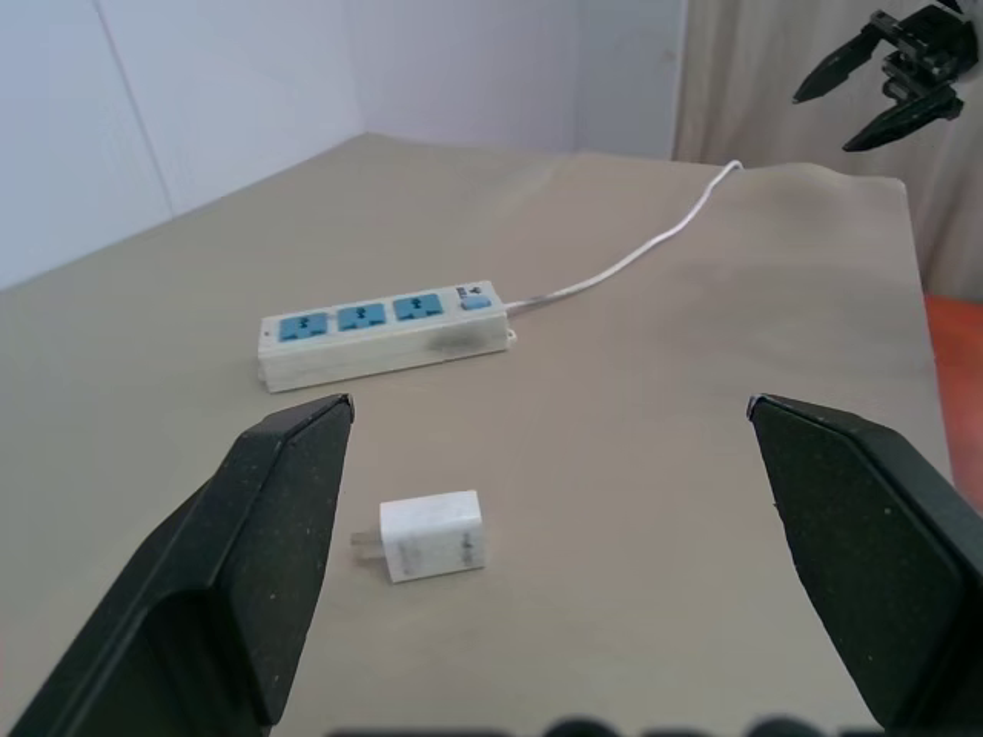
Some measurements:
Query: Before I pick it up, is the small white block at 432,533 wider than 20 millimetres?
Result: Yes
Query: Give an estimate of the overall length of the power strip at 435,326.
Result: Approx. 163 millimetres
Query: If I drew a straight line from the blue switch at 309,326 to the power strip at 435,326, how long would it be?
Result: Approx. 86 millimetres
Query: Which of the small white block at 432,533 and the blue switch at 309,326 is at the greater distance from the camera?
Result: The blue switch
